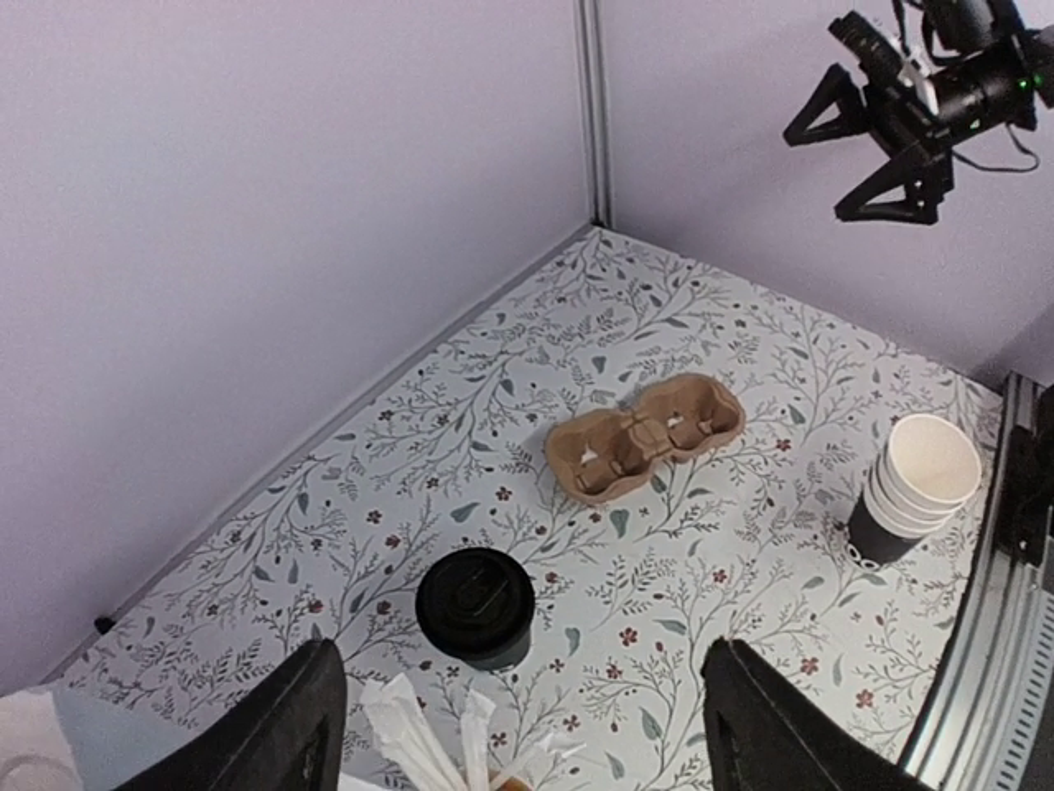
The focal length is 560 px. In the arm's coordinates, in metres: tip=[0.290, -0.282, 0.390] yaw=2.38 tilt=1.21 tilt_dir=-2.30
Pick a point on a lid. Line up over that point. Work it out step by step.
Lid: pixel (478, 594)
Where the gripper would land: (570, 784)
Offset right in the picture ~ -0.059 m
Offset up in the picture ~ 0.132 m
Picture right, in the arm's axes = (cos(yaw), sin(yaw)) = (cos(2.38), sin(2.38)) = (-0.724, 0.690)
Picture up, in the arm's axes = (-sin(yaw), cos(yaw)) = (-0.690, -0.724)
Move = offset right * picture right + offset up * picture up = -0.059 * (-0.724, 0.690) + 0.132 * (-0.690, -0.724) = (-0.048, -0.136) m
New position = tip + move = (0.290, -0.282) + (-0.048, -0.136) = (0.242, -0.418) m
Distance to move = sqrt((-0.048)**2 + (-0.136)**2) = 0.144 m
Lined up before moving (within 0.02 m)? 0.144 >= 0.02, so no
